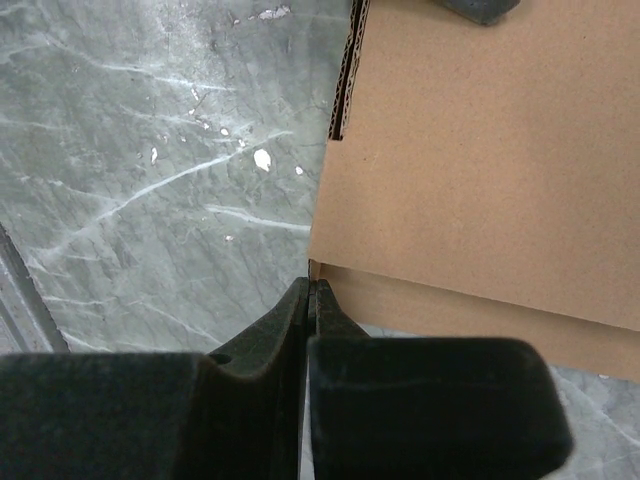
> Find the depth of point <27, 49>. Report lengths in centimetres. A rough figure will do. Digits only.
16
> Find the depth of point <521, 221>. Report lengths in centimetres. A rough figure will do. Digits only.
13
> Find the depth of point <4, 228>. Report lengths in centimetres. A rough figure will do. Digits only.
19
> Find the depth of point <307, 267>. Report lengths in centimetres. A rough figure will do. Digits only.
17
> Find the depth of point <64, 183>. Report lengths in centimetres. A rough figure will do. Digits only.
17
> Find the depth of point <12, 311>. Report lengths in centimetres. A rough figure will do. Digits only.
20
